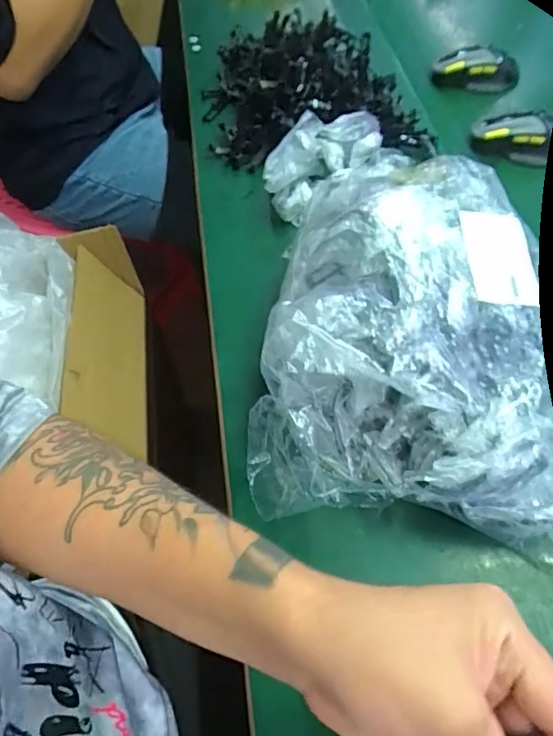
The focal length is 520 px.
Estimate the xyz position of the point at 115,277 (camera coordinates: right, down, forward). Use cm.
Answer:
(-26.9, -15.2, 86.4)

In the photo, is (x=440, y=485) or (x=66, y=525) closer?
(x=66, y=525)

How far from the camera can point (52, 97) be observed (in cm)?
76.1

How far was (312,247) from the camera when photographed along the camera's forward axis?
1.267 feet

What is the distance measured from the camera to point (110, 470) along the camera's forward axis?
0.30 metres

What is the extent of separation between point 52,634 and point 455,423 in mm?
280

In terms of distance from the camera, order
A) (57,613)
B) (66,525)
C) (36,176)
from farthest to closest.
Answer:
(36,176)
(57,613)
(66,525)

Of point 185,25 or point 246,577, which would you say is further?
point 185,25

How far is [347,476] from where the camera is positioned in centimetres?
38.3

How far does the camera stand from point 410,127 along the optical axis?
58.7cm

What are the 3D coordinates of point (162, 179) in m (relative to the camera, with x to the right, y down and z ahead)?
(-0.181, -0.298, 0.815)

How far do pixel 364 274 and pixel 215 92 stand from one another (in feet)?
1.48

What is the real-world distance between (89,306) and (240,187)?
388mm

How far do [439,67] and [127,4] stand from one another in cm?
65.7

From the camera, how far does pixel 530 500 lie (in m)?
0.34

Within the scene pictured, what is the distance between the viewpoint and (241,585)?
241mm

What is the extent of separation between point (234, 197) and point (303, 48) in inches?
7.44

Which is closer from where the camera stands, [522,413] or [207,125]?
[522,413]

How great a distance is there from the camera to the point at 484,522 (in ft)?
1.16

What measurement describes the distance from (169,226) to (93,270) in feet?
0.47

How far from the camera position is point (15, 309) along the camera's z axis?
25.52 inches

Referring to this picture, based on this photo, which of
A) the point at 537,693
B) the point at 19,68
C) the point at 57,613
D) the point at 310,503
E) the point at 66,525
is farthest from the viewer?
the point at 19,68

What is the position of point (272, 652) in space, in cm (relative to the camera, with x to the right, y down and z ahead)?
(-0.2, 13.2, 23.8)
